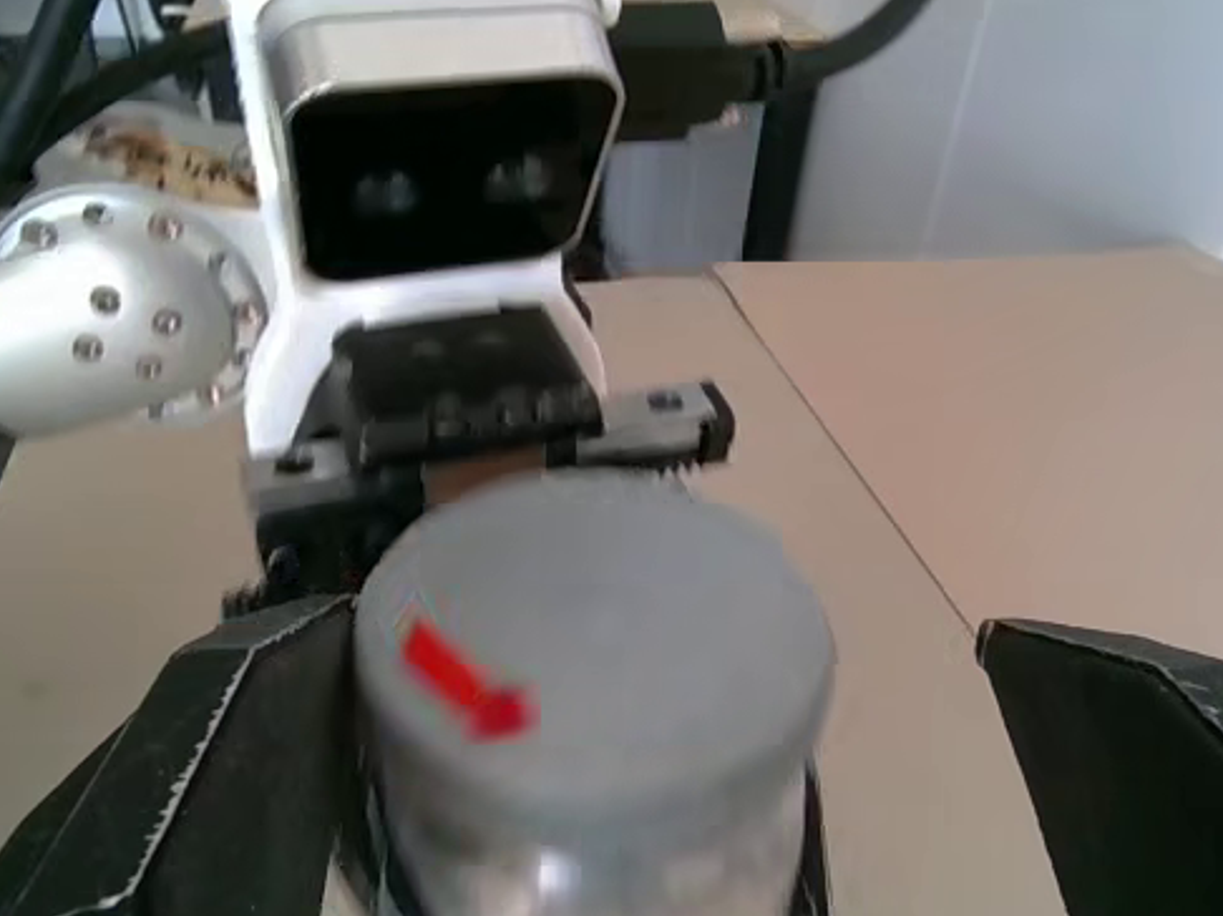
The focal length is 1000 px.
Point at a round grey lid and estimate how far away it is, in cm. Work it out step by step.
Pixel: (653, 630)
Opposite edges: (358, 661), (831, 661)
Size in the image = 831 - 358 = 473 px
Actual size ≈ 4.5 cm
Depth = focal length × actual size / size in the image = 1000 × 4.5 / 473 = 9.5 cm
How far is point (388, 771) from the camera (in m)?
0.091
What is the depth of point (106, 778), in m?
0.064
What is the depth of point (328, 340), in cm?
14.9
